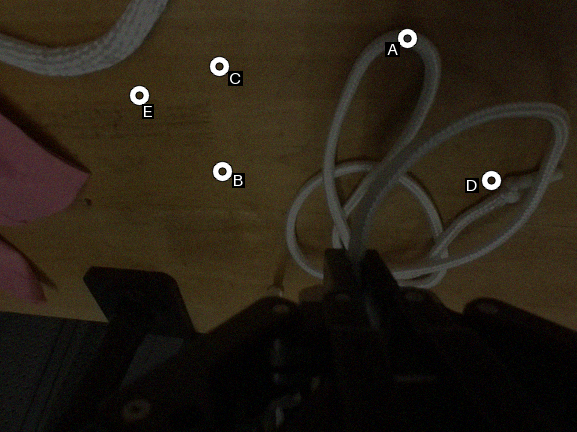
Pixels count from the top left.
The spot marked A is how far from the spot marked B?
122 millimeters

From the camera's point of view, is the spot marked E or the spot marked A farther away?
the spot marked E

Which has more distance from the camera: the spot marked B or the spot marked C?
the spot marked B

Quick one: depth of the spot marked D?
231 millimeters

